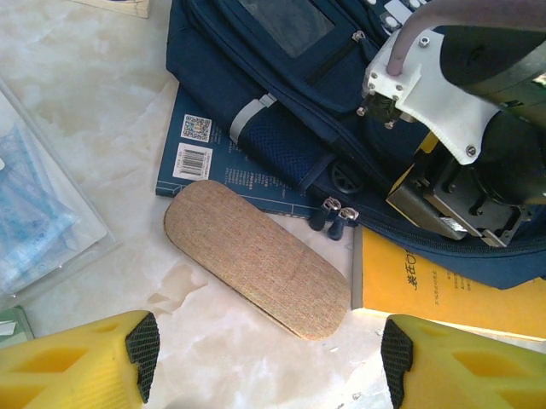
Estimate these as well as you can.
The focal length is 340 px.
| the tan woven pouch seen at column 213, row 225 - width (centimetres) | 5.9 |
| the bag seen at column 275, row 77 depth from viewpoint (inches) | 10.8 |
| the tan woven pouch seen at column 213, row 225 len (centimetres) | 15.7 |
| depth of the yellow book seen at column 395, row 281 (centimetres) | 29.2 |
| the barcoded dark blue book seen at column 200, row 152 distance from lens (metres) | 0.295 |
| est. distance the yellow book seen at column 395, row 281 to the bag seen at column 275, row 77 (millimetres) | 202 |
